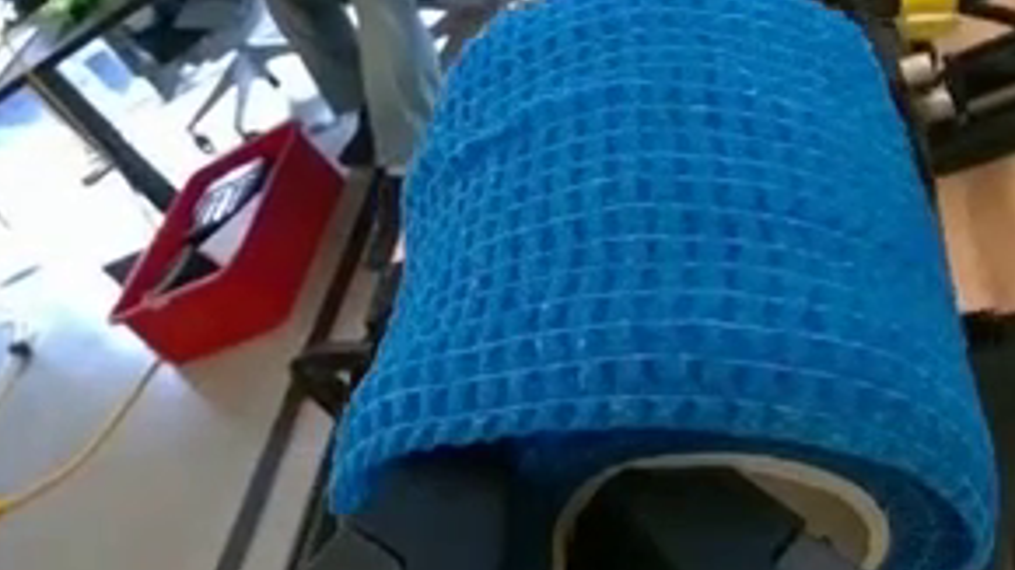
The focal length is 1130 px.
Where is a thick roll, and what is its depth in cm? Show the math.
Pixel: (670, 215)
Endpoints: (404, 222), (954, 304)
Span in pixels = sqrt((954 - 404)**2 + (304 - 222)**2) = 556 px
Actual span ~ 5.1 cm
Distance from the camera = focal length * actual span / span in pixels = 1130 * 5.1 / 556 = 10.4 cm
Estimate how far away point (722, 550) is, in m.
0.072
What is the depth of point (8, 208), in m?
4.088
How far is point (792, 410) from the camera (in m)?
0.085
